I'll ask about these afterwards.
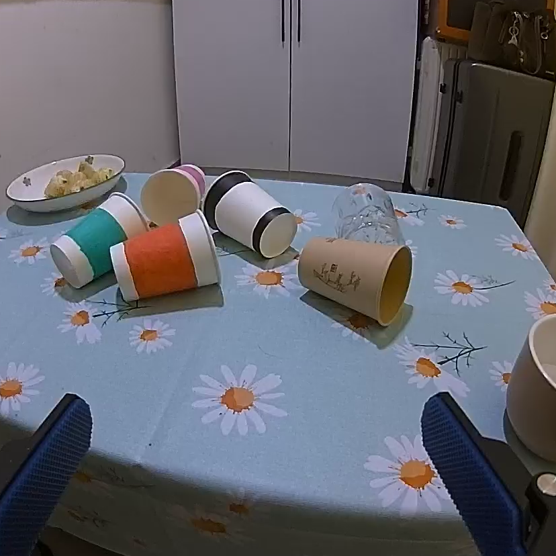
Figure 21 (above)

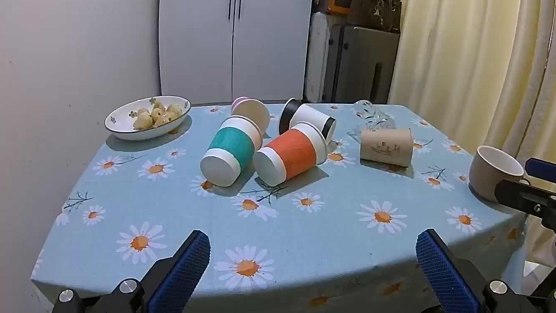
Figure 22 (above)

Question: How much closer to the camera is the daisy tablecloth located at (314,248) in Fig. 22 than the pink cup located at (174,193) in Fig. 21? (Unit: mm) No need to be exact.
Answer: 210

